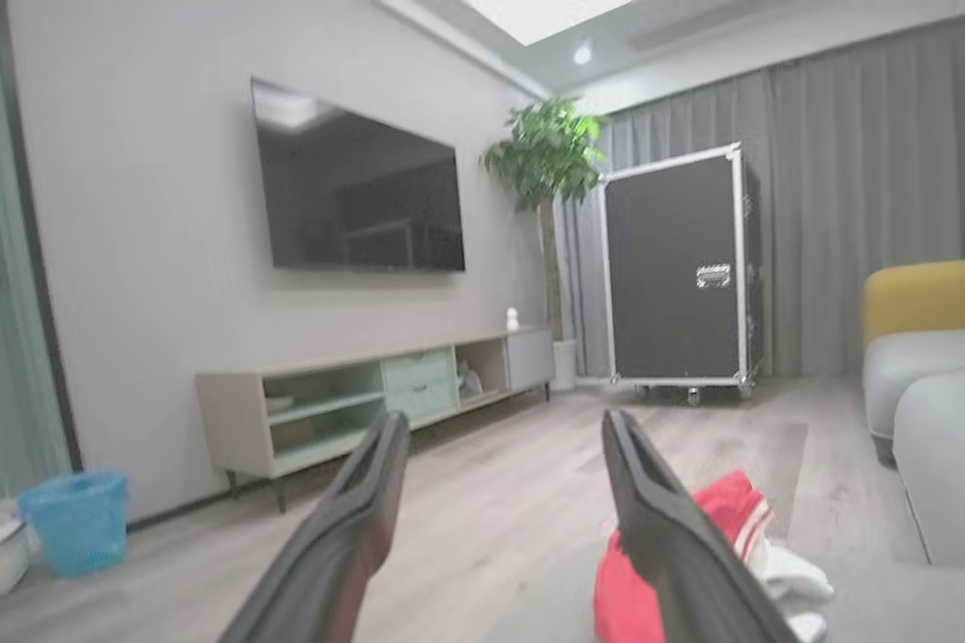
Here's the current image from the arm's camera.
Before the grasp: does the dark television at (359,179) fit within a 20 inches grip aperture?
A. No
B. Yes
A.
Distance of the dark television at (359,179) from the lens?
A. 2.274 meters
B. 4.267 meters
A.
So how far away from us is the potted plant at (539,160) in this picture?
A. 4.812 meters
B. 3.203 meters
B.
